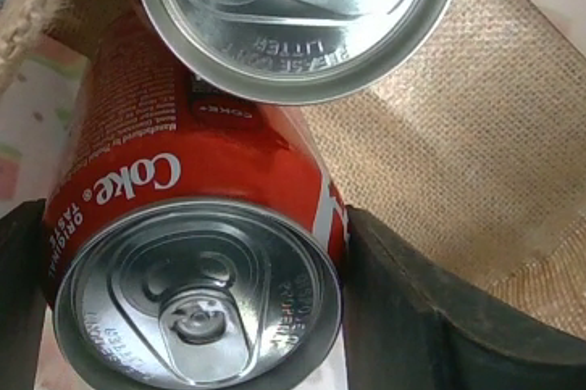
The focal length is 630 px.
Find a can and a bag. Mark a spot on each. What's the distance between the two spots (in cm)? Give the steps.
Can: pixel (194, 219), depth ≈ 11.0 cm
Bag: pixel (493, 150), depth ≈ 23.9 cm
Difference in the image plane ≈ 11.3 cm
Depth difference = 23.9 - 11.0 = 12.9 cm
Distance = sqrt(difference in the image plane^2 + depth difference^2) = sqrt(11.3^2 + 12.9^2) = 17.1 cm
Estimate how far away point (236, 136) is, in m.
0.12
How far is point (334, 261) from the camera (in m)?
0.12
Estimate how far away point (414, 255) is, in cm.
11.2
